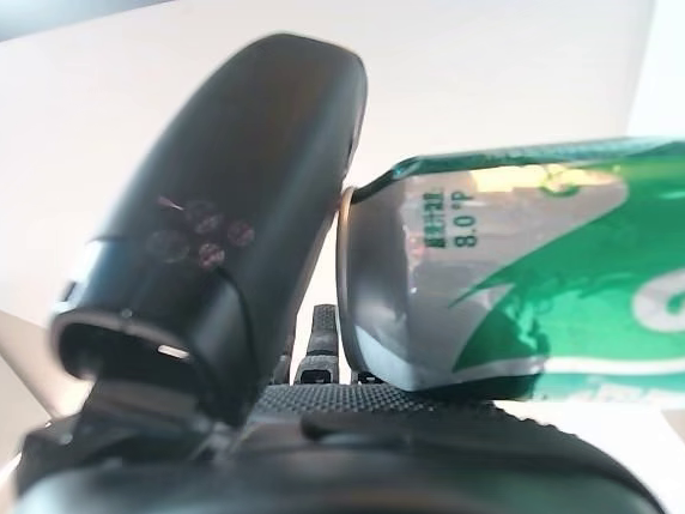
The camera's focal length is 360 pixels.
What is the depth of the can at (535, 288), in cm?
7.6
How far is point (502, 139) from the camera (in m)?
0.261
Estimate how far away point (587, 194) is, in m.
0.069
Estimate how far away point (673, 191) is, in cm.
6.5
